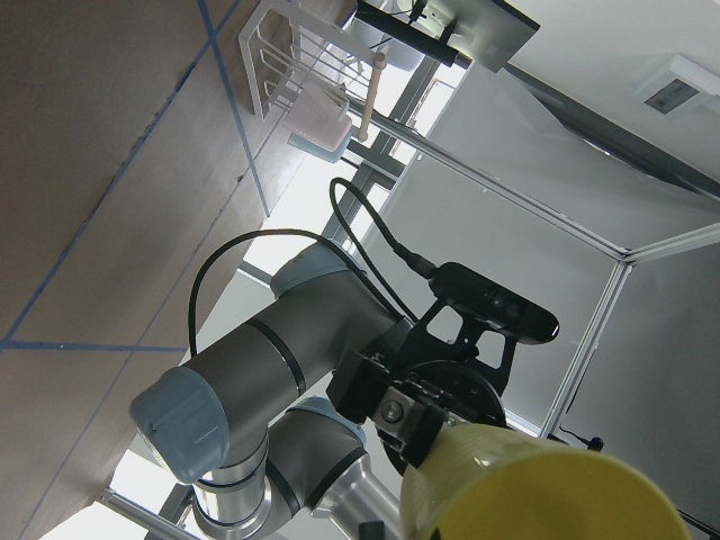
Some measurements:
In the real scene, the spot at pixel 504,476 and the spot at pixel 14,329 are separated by 533 millimetres, point to point.
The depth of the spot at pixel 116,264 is 672 millimetres.
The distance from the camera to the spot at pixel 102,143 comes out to 506 millimetres.
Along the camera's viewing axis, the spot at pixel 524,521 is 181 millimetres out.
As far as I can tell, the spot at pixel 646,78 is 2543 millimetres from the camera.
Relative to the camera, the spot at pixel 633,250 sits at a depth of 1407 millimetres.
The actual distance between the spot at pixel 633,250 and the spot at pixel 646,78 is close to 1586 millimetres.
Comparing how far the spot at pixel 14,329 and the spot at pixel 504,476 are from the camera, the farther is the spot at pixel 14,329.
